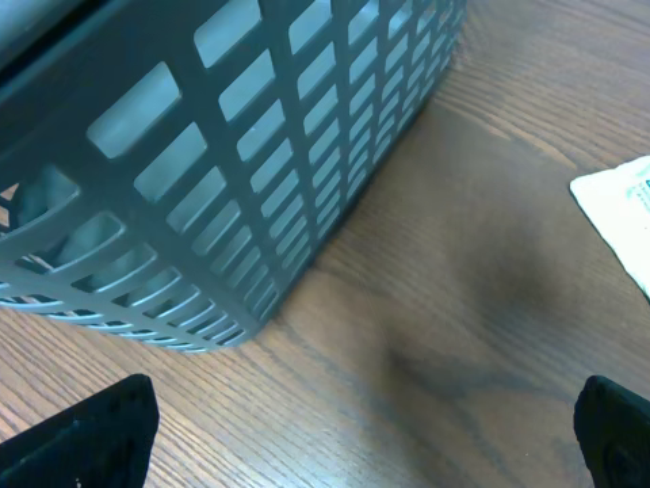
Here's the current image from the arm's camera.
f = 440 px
Let me know the depth of the point at 161,400.
Answer:
0.315 m
How far back from the lens is the point at 137,218?
Answer:
0.140 m
Which is nearer to the camera, would you say: the point at 455,107 or the point at 327,319?
Answer:
the point at 327,319
Looking at this photo, what's the depth of the point at 77,68?
Answer:
0.094 m
Where along the depth axis is the point at 585,201, counting from the camera?
Answer:
0.332 m
The point at 461,178 — depth?
Answer:
0.363 m
